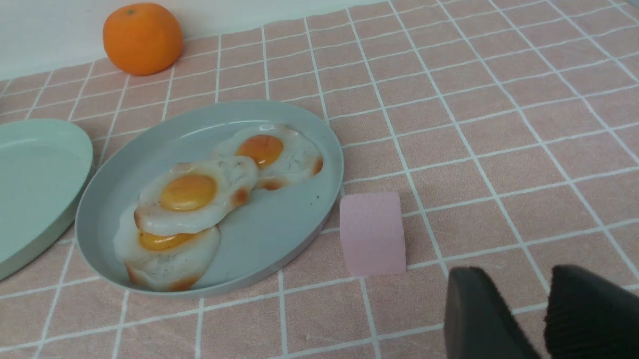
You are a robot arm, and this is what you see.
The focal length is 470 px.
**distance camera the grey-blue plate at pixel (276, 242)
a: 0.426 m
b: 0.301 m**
b

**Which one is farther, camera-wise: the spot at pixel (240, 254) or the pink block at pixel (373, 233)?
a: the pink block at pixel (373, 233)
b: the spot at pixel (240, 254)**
b

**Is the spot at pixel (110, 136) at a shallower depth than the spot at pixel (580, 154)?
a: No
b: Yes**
a

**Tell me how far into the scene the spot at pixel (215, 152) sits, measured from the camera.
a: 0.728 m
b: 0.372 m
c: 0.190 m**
b

